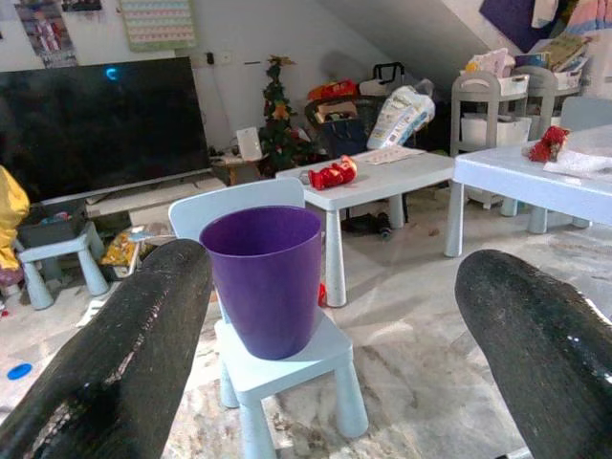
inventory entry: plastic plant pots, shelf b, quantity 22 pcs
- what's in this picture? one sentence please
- a gripper's two dark fingers are open around a purple pot on a little light blue chair, in a cluttered room with a tv, low tables and a small christmas tree.
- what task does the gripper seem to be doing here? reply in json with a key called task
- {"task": "picking up or putting down the purple pot on the small chair"}
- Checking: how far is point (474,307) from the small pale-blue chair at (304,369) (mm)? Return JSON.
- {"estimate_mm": 831}
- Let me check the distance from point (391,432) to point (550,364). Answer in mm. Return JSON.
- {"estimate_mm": 1079}
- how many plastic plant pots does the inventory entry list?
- 22 pcs
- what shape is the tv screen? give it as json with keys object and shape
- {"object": "tv screen", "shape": "rectangular"}
